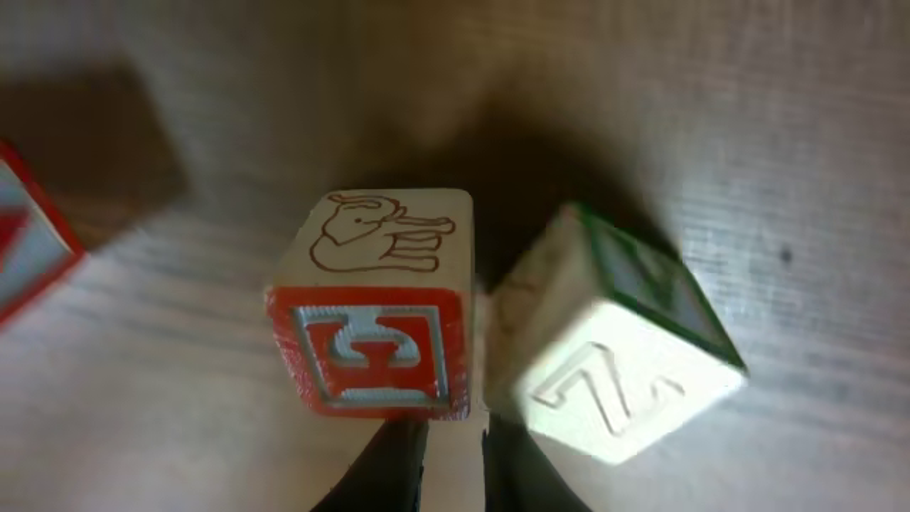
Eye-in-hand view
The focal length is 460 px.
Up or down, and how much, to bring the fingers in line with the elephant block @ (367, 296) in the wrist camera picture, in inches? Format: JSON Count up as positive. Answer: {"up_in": 1.6}
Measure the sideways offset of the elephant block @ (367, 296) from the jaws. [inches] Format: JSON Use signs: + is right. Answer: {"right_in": -0.4}
